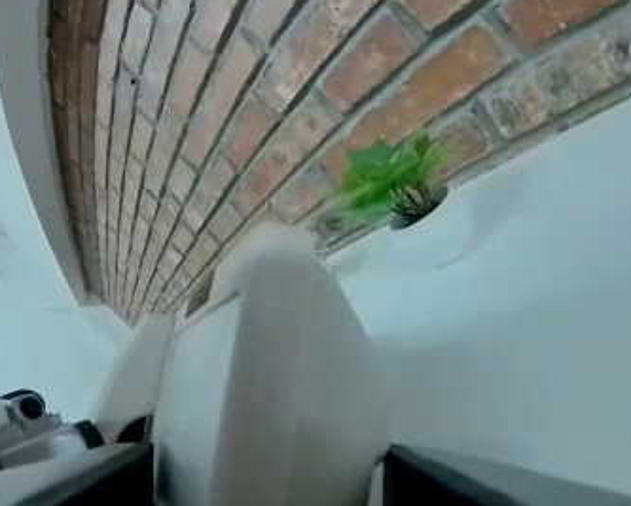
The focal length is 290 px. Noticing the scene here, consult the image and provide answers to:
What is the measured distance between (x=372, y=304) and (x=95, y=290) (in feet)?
6.776

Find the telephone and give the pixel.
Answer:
(264,433)

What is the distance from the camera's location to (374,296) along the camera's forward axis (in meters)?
0.253

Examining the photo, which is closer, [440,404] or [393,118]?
[440,404]

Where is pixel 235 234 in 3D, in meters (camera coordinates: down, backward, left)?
(-0.038, -0.529, 0.148)

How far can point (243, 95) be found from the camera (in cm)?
34.6

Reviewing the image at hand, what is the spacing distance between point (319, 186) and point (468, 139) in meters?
0.186

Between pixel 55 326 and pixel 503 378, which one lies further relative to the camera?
pixel 55 326

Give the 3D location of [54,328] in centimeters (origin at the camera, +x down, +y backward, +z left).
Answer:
(48.3, -150.8, 188.5)

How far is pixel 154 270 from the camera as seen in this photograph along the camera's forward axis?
0.836 metres

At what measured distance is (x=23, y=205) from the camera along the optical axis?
686mm

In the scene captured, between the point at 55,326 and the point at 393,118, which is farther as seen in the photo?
the point at 55,326

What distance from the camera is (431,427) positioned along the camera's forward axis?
0.372 ft

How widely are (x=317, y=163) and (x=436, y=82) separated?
0.541ft

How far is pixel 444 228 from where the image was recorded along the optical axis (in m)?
0.188

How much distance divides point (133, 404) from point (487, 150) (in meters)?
0.343

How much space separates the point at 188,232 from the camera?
0.601 meters

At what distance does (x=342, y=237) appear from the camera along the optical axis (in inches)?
16.59
